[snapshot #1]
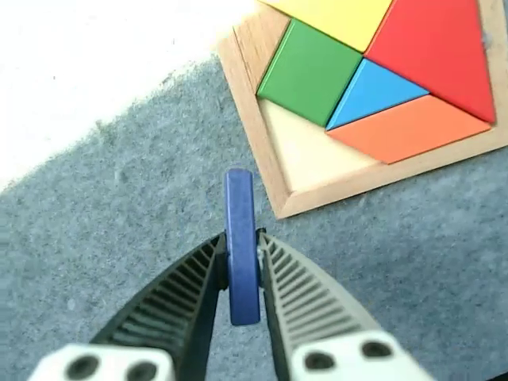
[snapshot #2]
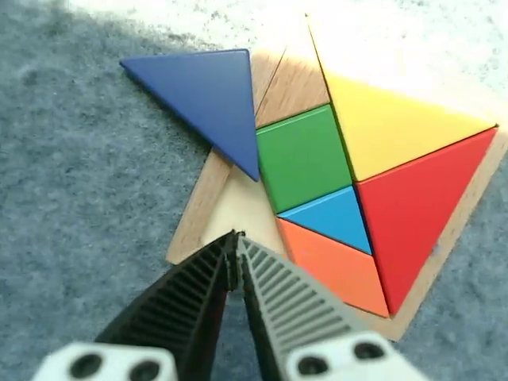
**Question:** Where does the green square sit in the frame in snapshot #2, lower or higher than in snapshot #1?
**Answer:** Lower

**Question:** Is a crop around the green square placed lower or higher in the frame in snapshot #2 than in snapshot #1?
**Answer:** Lower

